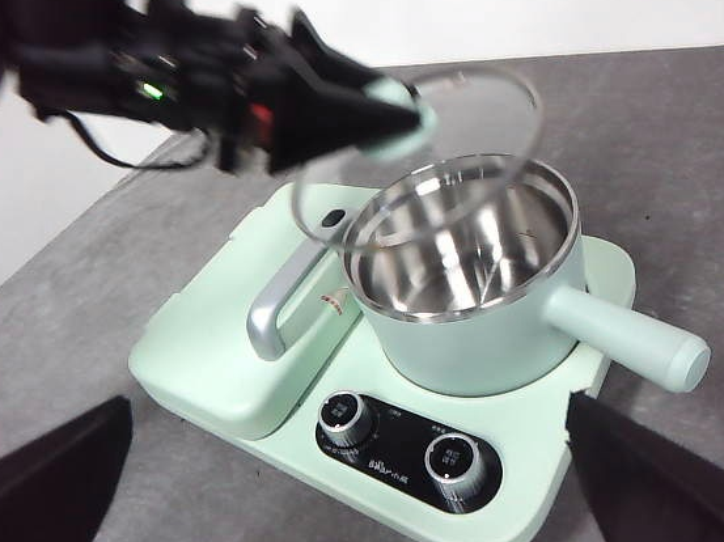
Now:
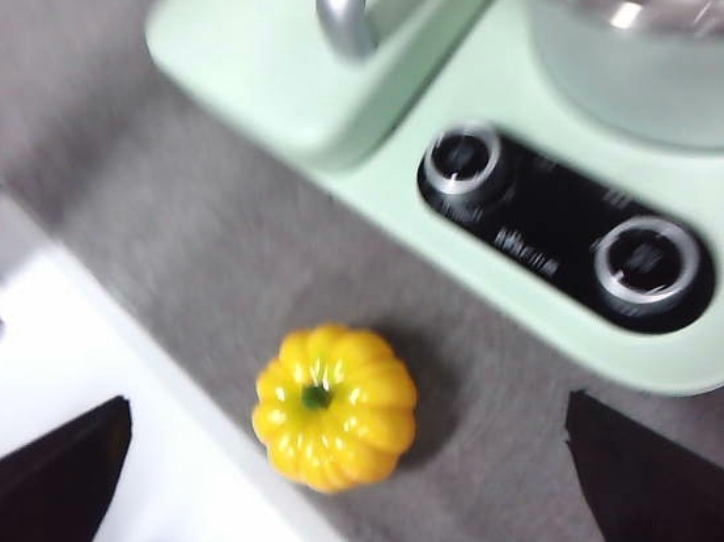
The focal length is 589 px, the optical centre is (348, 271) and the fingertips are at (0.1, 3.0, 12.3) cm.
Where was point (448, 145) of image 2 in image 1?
[331, 405]
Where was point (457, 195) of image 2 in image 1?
[340, 438]
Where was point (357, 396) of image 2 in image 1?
out of view
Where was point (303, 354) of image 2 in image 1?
out of view
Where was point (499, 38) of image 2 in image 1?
[363, 342]
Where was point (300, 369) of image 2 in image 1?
out of view
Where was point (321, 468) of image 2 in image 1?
out of view
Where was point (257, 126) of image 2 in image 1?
[204, 410]
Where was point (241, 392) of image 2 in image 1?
out of view
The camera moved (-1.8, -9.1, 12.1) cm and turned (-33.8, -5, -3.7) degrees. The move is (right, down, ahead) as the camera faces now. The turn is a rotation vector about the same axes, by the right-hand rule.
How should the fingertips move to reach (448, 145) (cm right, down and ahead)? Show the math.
Same point in image 1: (331, 405)
Lens distortion: small
Without the rotation = (331, 405) rotated by (33.8, 5, 3.7) degrees = (387, 45)
Parallax in y = 45 − 145 = -100 px
Pixels from centre = 45 − 271 = -226 px
Depth = (focal length × move down − pixels from centre × move ahead) / parallax = (589 × (-9.1) − (-226) × 12.1) / (-100) = (-5359.9 − (-2734.6)) / (-100) = -2625.3 / (-100) = 26.3 cm
Right of the camera = (x − centre x) × depth / focal length = (448 − 348) × 26.3 / 589 = 4.5 cm
Down from the camera = (y − centre y) × depth / focal length = (145 − 271) × 26.3 / 589 = -5.6 cm
From the fingertips = (right, down, depth) − fingertips = (4.5, -5.6, 26.3) − (0.1, 3.0, 12.3) = (4.4, -8.6, 14.0) cm
Between the fingers? no
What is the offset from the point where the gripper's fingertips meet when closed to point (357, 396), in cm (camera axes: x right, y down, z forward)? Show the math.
Same point in image 1: out of view, so can't triangulate
Depth by eye ≈ 27.4 cm
Right of the camera = (x − centre x) × depth / focal length = (357 − 348) × 27.4 / 589 = 0.4 cm
Down from the camera = (y − centre y) × depth / focal length = (396 − 271) × 27.4 / 589 = 5.8 cm
From the fingertips = (right, down, depth) − fingertips = (0.4, 5.8, 27.4) − (0.1, 3.0, 12.3) = (0.3, 2.8, 15.1) cm
Between the fingers? no
